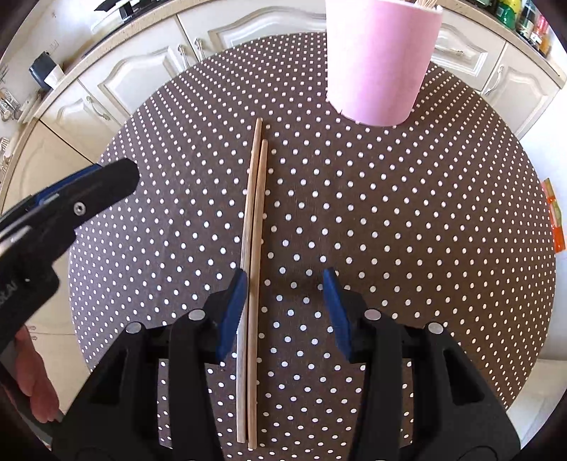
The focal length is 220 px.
Checking: how far is the surface at (381, 331) from the surface at (286, 105)? 0.182 metres
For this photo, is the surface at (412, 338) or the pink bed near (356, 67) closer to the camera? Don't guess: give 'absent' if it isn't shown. absent
Give a pixel on the tablecloth, and its distance along the optical axis in metres. Don't guess: give 'absent' if it isn't shown. (389, 212), 0.135 metres
